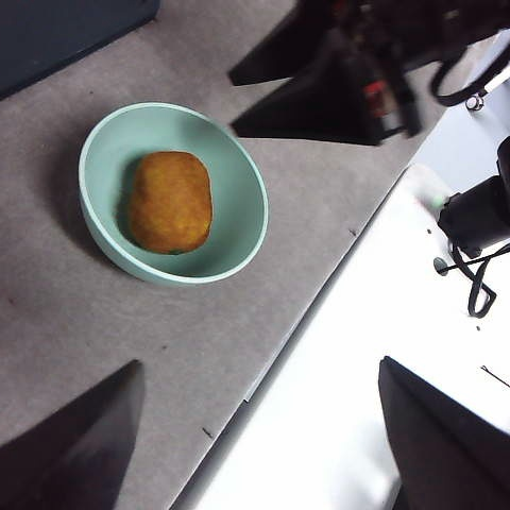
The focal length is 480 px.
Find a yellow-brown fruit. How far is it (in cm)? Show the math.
Location: (171, 201)
Opposite edges: (170, 151), (170, 253)
Size in pixels = 253 - 151 = 102 px
Actual size: about 6.7 cm
Distance from the camera = focal length * actual size / size in pixels = 480 * 6.7 / 102 = 31.5 cm
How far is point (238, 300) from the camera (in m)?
0.353
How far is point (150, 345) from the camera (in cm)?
30.8
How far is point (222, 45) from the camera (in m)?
0.437
